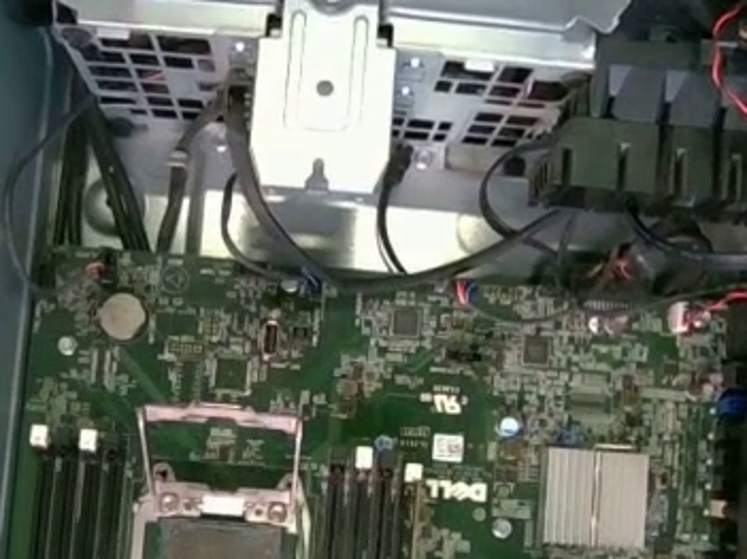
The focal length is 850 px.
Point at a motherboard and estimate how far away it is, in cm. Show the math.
Location: (252, 449)
Endpoints: (12, 530), (705, 558)
Size in the image = √((705 − 12)² + (558 − 530)²) = 694 px
Real size ≈ 30.1 cm
Depth = focal length × real size / size in the image = 850 × 30.1 / 694 = 36.9 cm
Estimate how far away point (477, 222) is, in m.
0.39
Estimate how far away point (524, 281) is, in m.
0.38
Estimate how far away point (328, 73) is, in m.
0.29
